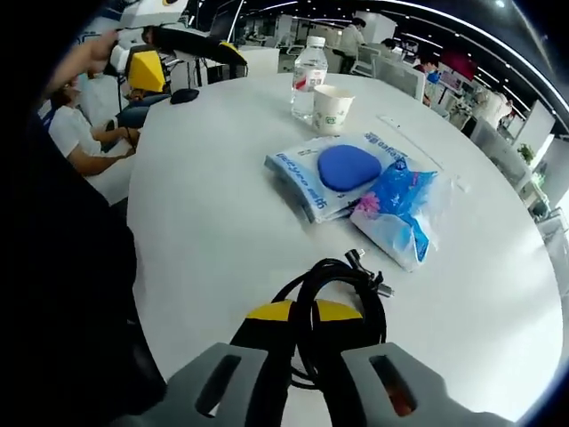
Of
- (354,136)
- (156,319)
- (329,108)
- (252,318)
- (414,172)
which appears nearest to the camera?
(252,318)

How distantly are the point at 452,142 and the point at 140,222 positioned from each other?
0.866 meters

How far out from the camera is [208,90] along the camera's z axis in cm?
45.9

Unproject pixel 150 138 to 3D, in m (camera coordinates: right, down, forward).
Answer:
(-0.333, -0.176, 0.293)

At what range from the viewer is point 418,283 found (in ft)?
0.603

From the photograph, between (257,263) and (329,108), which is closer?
(257,263)

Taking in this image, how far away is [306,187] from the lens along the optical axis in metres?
0.213

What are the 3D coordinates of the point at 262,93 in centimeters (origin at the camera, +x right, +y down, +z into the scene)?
(-10.6, -34.6, 43.9)

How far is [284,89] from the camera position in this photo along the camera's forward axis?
473 mm

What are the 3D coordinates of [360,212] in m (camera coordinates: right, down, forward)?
(0.065, -0.006, 0.198)

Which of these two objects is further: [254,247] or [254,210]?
[254,210]

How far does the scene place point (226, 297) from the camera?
0.157 meters

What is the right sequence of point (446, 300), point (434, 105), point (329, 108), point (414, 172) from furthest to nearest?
point (434, 105)
point (329, 108)
point (414, 172)
point (446, 300)

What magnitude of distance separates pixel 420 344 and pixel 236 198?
279 mm

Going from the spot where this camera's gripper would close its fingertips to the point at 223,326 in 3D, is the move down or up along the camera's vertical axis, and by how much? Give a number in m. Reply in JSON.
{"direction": "down", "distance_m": 0.045}

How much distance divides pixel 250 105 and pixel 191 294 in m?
0.415

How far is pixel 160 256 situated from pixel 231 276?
0.092 m

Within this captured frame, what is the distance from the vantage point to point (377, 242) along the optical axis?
19.7cm

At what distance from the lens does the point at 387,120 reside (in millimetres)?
430

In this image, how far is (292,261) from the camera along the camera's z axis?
0.614 feet

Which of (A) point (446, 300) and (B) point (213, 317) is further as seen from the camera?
(A) point (446, 300)

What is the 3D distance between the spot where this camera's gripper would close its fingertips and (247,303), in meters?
0.072

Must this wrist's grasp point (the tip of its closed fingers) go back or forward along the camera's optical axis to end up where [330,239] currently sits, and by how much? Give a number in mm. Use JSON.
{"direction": "forward", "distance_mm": 78}

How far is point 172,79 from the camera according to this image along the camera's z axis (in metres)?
1.078

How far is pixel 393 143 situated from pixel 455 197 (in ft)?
0.584

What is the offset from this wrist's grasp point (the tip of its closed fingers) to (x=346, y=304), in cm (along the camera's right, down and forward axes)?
(3.3, 3.0, 3.9)

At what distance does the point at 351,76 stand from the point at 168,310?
3.631ft
